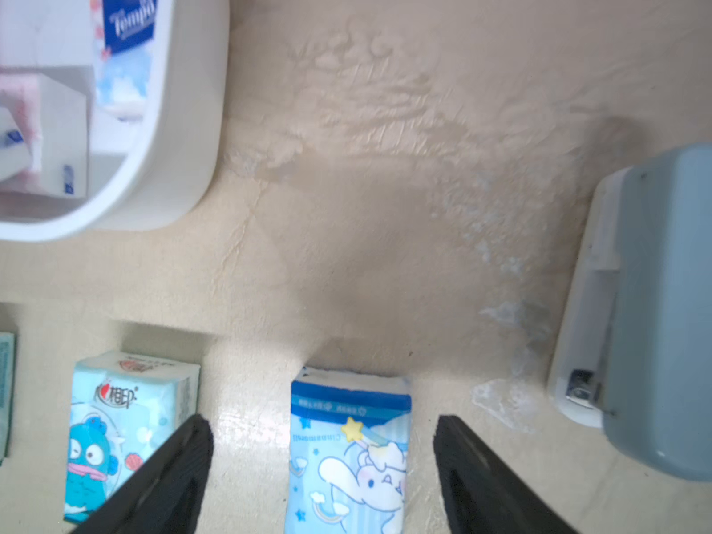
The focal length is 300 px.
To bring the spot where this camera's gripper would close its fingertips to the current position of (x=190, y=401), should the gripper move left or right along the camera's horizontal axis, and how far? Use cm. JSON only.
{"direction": "left", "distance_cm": 7.5}

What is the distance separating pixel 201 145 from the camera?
0.426 ft

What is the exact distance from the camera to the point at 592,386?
0.135 meters

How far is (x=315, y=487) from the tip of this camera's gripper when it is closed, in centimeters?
5.0

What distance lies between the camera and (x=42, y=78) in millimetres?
128

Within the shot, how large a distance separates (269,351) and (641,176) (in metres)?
0.174

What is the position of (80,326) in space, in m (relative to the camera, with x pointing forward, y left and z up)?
(0.158, 0.161, -0.032)

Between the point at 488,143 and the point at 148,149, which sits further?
the point at 488,143

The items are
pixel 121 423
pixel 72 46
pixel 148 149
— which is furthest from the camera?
pixel 72 46

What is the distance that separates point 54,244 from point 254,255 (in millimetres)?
124

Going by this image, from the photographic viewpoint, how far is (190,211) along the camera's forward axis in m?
0.157

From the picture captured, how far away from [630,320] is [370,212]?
0.106 metres

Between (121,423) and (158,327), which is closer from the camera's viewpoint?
(121,423)

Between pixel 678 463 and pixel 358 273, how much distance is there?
0.121m

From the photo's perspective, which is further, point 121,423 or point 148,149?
point 121,423

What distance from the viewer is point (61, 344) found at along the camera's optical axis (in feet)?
0.520

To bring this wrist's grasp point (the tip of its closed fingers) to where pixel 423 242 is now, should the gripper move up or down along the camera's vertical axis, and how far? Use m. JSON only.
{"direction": "up", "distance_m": 0.061}

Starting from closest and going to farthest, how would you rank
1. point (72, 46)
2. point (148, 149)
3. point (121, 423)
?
point (148, 149), point (121, 423), point (72, 46)

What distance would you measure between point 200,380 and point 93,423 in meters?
0.048

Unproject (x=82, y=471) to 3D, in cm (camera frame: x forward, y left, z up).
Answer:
(12.9, 13.0, -9.1)

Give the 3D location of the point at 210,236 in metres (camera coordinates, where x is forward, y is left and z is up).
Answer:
(0.157, 0.081, 0.016)

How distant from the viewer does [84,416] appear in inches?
5.06

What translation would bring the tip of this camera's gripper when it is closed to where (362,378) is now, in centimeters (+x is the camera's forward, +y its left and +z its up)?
(5.1, -1.3, 0.0)

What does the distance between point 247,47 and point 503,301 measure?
0.597 ft

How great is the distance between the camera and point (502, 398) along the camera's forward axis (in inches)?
6.07

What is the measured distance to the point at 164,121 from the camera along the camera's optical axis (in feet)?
0.311

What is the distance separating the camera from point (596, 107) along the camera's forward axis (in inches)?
6.04
